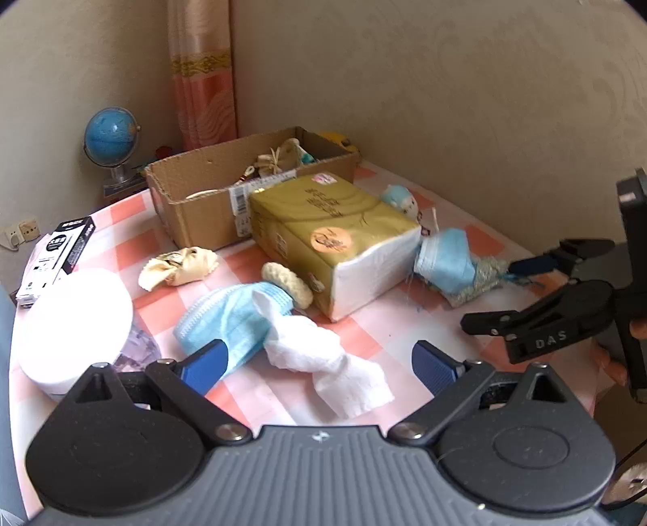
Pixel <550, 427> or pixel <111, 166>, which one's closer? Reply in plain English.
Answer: Of pixel <111, 166> and pixel <550, 427>, the shallower in depth is pixel <550, 427>.
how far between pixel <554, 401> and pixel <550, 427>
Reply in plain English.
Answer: The actual distance between pixel <554, 401> and pixel <550, 427> is close to 2.4 centimeters.
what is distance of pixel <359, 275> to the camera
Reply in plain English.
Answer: Looking through the camera, pixel <359, 275> is about 21.5 centimeters away.
